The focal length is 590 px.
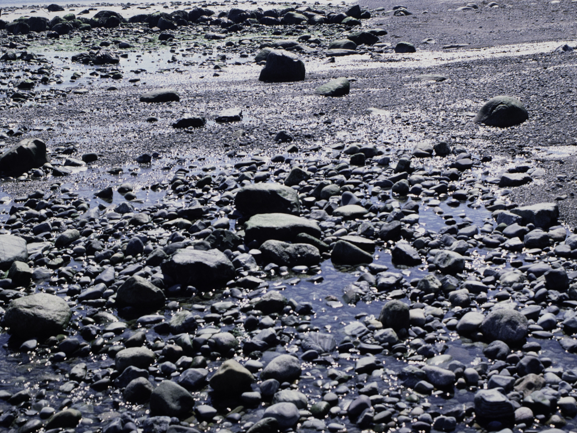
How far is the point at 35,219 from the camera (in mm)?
8538

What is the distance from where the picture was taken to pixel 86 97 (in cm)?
1845

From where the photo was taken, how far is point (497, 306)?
18.5 feet

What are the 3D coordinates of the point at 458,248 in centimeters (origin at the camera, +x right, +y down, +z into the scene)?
(200, 38, 697)

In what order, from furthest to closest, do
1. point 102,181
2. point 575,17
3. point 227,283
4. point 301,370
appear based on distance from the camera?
point 575,17
point 102,181
point 227,283
point 301,370

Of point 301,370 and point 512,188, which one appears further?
point 512,188

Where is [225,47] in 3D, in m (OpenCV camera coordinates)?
(-3.33, -8.87, 30.74)

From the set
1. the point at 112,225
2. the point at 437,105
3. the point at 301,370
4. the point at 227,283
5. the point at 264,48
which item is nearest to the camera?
the point at 301,370

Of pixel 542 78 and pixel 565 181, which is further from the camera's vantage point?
pixel 542 78

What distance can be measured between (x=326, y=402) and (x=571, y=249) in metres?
3.85

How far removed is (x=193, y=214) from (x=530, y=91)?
34.8ft

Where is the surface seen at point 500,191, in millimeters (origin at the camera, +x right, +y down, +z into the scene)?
(3189, -383, 8924)

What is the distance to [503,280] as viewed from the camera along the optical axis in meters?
6.20

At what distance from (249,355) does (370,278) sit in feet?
6.22

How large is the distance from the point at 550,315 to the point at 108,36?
37968mm

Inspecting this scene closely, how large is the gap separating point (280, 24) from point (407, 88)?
27305mm

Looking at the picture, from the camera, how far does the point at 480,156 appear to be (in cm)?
1054

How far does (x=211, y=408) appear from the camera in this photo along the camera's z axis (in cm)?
445

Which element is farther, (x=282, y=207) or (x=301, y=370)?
(x=282, y=207)

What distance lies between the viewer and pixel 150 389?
466cm

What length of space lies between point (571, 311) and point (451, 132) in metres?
7.36

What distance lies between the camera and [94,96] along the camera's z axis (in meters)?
18.6

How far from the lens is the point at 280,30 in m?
37.7
